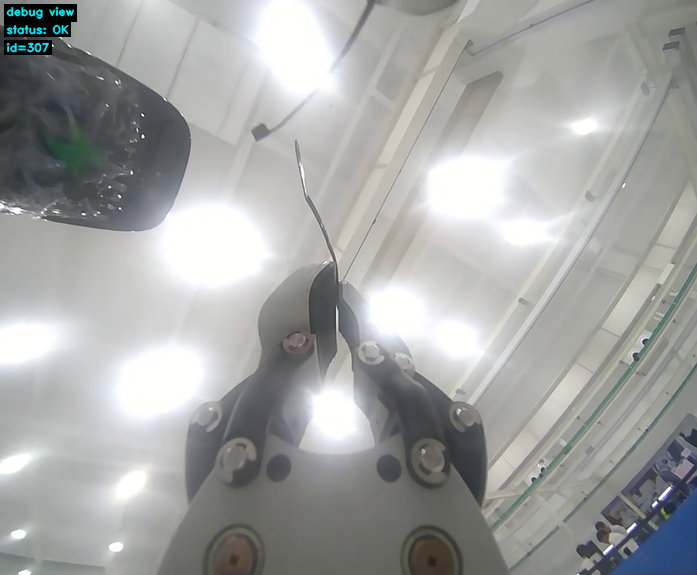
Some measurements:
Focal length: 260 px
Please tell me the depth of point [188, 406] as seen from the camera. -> 4.27 meters
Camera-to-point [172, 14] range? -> 2.80 meters
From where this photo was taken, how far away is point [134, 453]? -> 4.00 meters
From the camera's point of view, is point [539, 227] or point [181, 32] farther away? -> point [539, 227]
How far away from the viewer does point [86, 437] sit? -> 3.61 meters
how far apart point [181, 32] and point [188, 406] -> 5.31 meters
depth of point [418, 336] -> 4.26 meters
